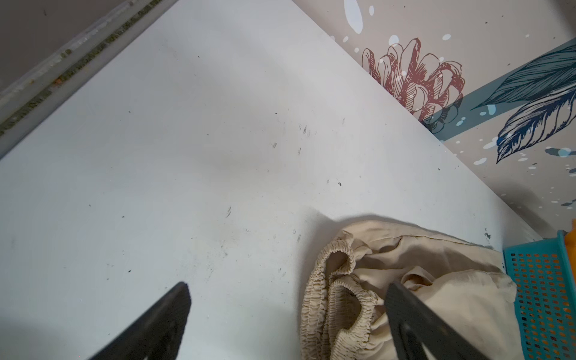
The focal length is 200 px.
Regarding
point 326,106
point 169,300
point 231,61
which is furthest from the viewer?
point 326,106

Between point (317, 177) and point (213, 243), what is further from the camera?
point (317, 177)

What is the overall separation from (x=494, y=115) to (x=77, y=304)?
0.707 meters

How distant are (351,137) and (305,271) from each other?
22.6 centimetres

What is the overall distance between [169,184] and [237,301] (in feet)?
0.462

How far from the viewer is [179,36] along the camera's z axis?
264 mm

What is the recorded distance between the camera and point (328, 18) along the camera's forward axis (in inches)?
15.50

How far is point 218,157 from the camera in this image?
250 mm

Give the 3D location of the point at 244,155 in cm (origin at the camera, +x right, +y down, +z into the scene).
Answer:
(-5.6, -2.5, 26.5)

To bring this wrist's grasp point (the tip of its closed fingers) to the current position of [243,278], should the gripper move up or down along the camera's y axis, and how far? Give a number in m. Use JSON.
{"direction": "down", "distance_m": 0.059}

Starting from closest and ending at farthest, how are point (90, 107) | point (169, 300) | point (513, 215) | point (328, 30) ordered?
point (169, 300)
point (90, 107)
point (328, 30)
point (513, 215)

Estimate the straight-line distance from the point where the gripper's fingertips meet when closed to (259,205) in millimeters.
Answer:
169

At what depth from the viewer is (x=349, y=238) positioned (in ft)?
0.904

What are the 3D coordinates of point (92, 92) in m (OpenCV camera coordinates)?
(-0.200, -0.079, 0.208)

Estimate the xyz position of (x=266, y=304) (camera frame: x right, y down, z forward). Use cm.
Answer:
(-2.3, 14.1, 23.5)

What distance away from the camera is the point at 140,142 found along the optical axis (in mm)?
217

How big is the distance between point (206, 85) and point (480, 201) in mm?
682

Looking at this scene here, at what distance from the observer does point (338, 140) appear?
0.347 metres

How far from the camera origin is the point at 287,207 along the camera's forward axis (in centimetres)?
27.6

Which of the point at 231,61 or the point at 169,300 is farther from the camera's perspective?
the point at 231,61

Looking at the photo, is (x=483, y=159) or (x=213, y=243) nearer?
(x=213, y=243)

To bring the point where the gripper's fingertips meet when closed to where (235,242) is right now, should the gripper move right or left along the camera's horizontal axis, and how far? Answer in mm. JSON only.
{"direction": "left", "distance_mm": 59}

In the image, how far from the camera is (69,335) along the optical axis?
163mm

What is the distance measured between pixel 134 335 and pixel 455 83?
566mm

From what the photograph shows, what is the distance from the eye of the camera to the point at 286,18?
36.1cm

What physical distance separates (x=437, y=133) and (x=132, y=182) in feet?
2.044

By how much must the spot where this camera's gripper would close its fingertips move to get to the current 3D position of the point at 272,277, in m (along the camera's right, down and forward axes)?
(-0.016, 0.064, 0.151)
